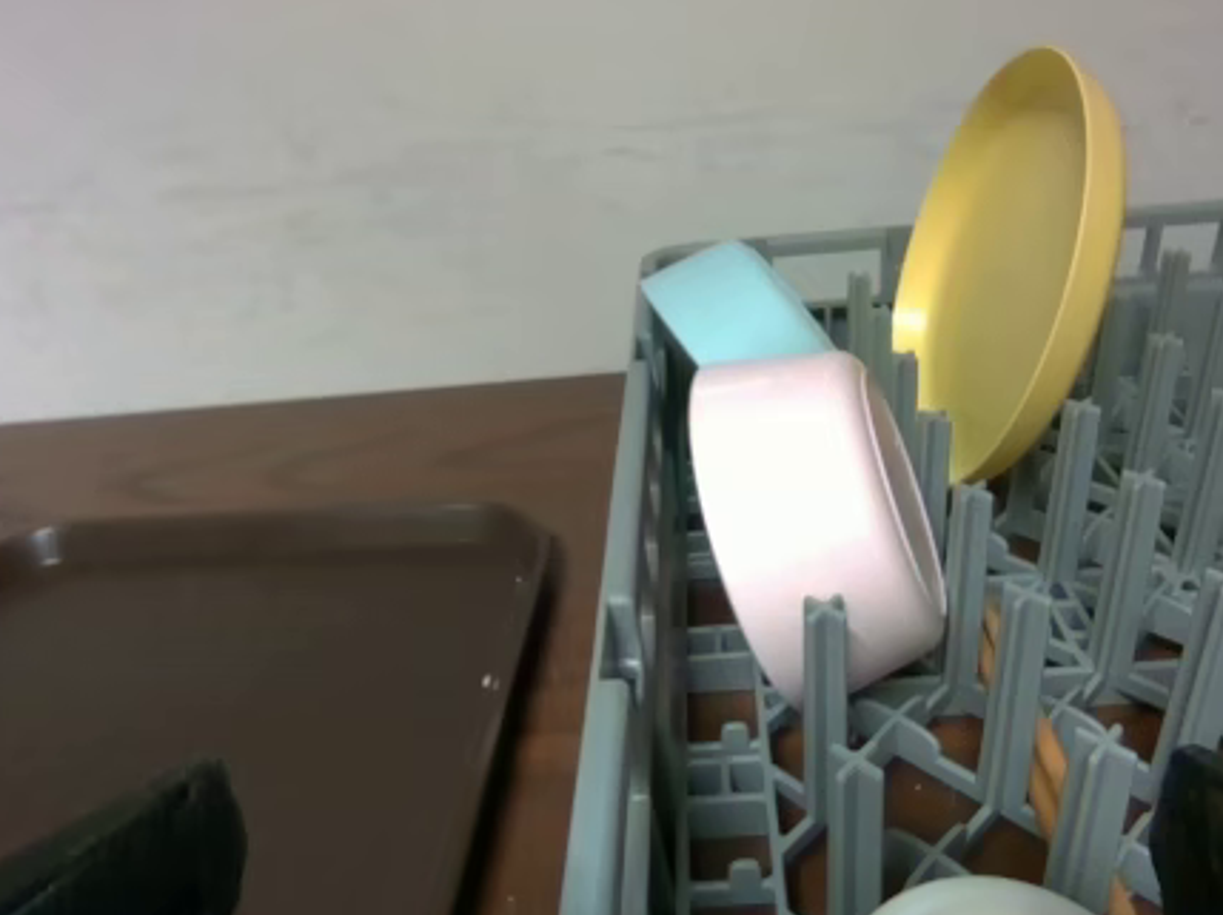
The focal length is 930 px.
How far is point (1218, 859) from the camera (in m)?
0.082
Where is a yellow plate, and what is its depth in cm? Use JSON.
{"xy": [1013, 246], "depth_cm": 40.0}
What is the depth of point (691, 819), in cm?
28.1
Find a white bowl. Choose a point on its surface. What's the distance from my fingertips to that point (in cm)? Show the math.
Where the fingertips would meet: pixel (676, 838), depth ~ 9.5 cm
White bowl: pixel (811, 500), depth ~ 25.7 cm
Forward = object depth - fingertip depth = 25.7 - 9.5 = 16.2 cm
Right of the fingertips ~ 3.7 cm
Down from the fingertips ~ -3.4 cm
Total distance = sqrt(forward**2 + right**2 + down**2) = sqrt(16.2**2 + 3.7**2 + (-3.4)**2) = 17.0 cm
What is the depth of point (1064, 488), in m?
0.346
